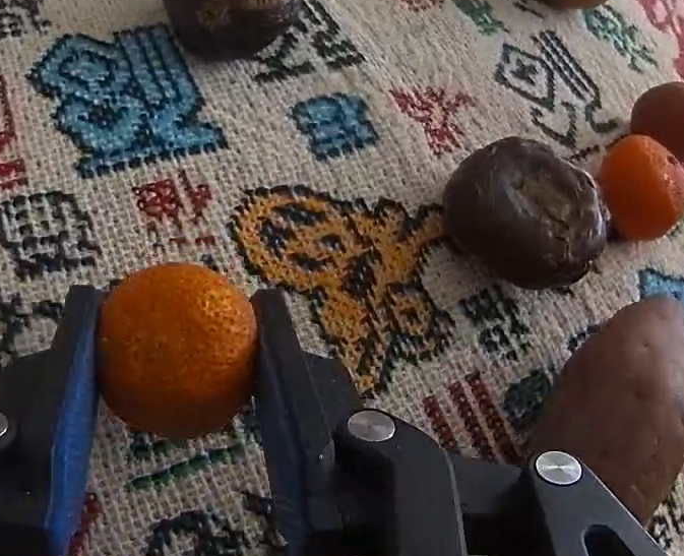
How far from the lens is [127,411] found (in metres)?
0.11

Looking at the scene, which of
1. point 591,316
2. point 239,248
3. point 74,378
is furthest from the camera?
point 591,316

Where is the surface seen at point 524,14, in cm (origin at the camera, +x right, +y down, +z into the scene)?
(7.8, -9.8, 22.8)

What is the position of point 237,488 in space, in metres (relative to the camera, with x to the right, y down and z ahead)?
(-0.019, 0.044, 0.125)

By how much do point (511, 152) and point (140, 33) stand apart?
111 mm

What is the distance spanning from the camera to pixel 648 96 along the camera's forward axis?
0.20m

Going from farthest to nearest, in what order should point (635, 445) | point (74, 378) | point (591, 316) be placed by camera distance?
point (591, 316), point (635, 445), point (74, 378)

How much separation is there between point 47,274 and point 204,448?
0.05 meters

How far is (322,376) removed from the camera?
102 millimetres

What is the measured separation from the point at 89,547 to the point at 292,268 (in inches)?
3.06

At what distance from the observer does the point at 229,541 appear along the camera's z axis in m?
0.12

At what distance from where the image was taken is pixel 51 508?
0.225 feet

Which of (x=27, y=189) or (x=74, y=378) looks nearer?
(x=74, y=378)

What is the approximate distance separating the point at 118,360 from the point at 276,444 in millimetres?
32

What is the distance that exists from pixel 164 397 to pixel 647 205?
147 mm

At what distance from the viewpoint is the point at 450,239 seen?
16.7 cm

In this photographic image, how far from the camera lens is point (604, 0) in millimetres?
231

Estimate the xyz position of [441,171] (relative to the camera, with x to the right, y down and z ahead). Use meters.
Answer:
(0.029, -0.029, 0.177)

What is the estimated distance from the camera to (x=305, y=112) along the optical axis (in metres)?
0.17

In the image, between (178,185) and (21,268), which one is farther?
(178,185)

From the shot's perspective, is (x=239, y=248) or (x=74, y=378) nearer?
(x=74, y=378)

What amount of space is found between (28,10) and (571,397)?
180 mm

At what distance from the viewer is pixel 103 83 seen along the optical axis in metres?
0.15
